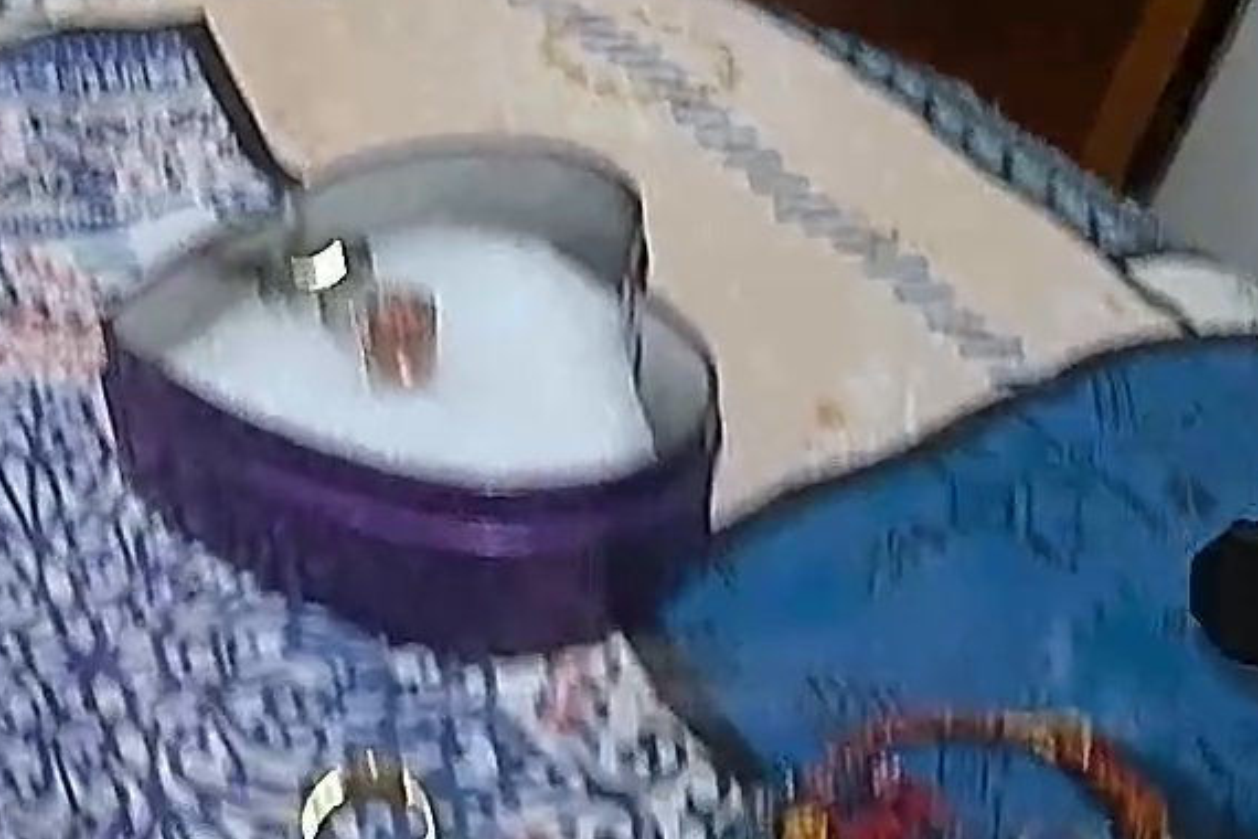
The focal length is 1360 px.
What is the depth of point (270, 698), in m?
0.206
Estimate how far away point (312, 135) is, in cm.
30.4
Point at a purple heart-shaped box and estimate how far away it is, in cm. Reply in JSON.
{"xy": [438, 564], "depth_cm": 19.9}
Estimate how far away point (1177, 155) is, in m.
1.149
